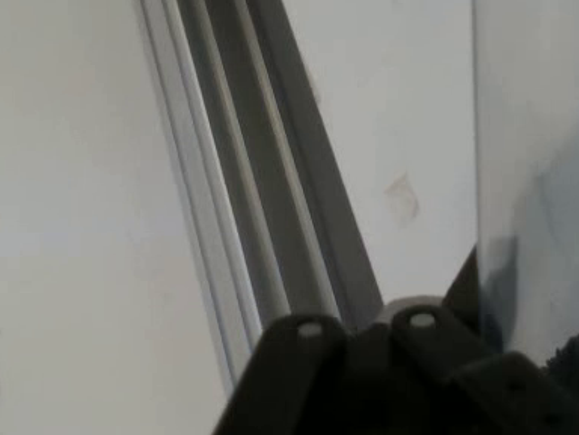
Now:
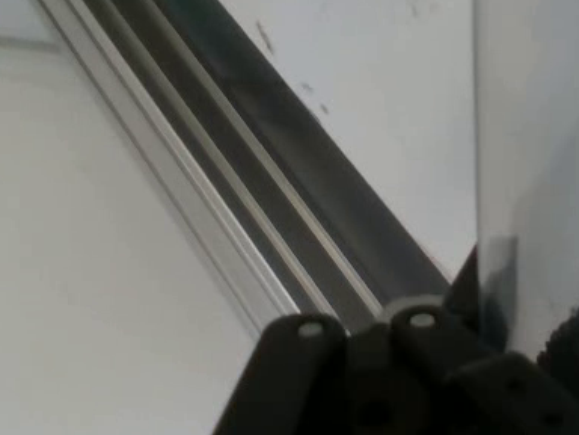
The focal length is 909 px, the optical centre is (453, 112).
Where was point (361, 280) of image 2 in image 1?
[278, 110]
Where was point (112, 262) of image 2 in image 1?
[67, 28]
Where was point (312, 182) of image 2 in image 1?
[270, 14]
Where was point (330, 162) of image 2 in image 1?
hidden
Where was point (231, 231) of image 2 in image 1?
[174, 29]
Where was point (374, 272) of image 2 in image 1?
[294, 109]
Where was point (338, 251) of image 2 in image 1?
[267, 79]
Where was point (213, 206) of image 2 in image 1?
[167, 2]
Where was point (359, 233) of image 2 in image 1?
[295, 71]
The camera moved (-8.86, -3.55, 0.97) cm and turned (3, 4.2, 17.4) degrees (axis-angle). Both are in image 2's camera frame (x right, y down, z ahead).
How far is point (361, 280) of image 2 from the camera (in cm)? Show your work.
Same point in image 1: (278, 110)
Lens distortion: small
Without the rotation = (278, 110) rotated by (-3, -4.2, -17.4) degrees = (223, 221)
Disparity in x = 223 − 361 = -138 px
Pixels from centre = 223 − 453 = -230 px
Depth = (focal length × move right − pixels from centre × move ahead) / disparity = (909 × (-8.86) − (-230) × 0.97) / (-138) = (-8053.74 − (-223.1)) / (-138) = -7830.64 / (-138) = 56.7 cm
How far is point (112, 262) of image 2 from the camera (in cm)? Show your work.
Same point in image 1: (67, 28)
Lens distortion: small
Without the rotation = (67, 28) rotated by (-3, -4.2, -17.4) degrees = (-14, 207)
Disparity in x = -14 − 112 = -126 px
Pixels from centre = -14 − 453 = -467 px
Depth = (focal length × move right − pixels from centre × move ahead) / disparity = (909 × (-8.86) − (-467) × 0.97) / (-126) = (-8053.74 − (-452.99)) / (-126) = -7600.75 / (-126) = 60.3 cm
